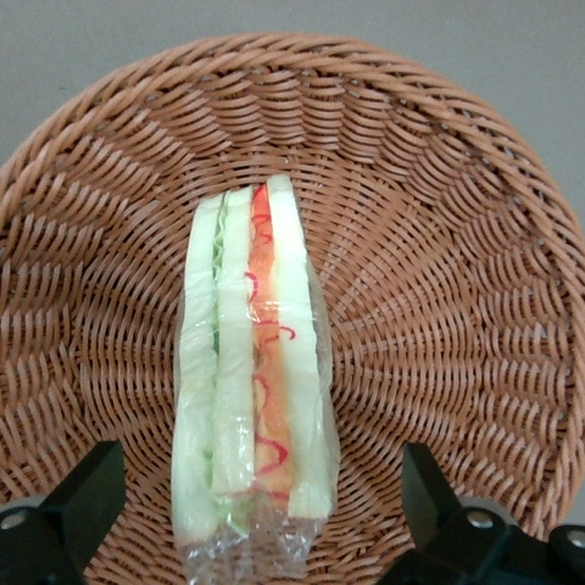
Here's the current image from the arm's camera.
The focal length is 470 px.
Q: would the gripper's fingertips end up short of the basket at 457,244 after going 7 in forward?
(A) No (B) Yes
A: (A)
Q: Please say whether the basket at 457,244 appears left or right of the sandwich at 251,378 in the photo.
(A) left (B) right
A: (B)
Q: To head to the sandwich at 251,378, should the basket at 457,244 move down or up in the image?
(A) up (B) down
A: (B)
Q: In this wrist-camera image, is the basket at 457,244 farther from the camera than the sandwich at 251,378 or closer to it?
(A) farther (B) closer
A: (A)
